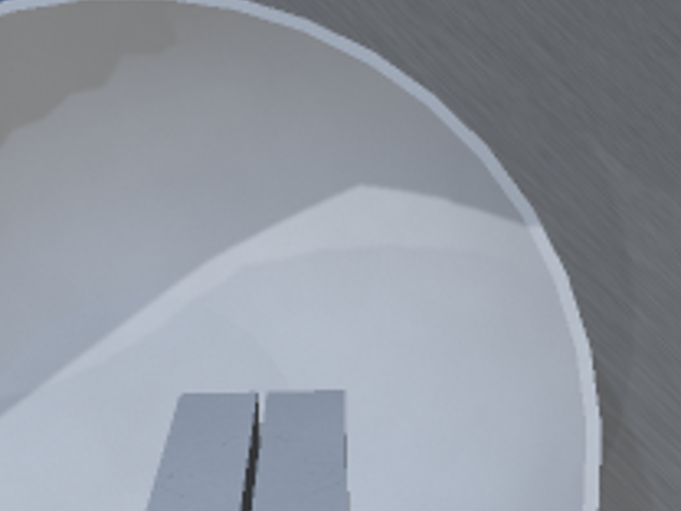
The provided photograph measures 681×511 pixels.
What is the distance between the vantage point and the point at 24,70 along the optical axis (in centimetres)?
25.7

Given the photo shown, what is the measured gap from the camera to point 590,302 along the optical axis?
300 mm

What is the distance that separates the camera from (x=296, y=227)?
28.0cm

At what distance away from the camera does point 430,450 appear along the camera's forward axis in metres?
0.266

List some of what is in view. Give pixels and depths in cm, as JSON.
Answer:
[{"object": "bowl", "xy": [24, 371], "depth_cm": 27.0}]
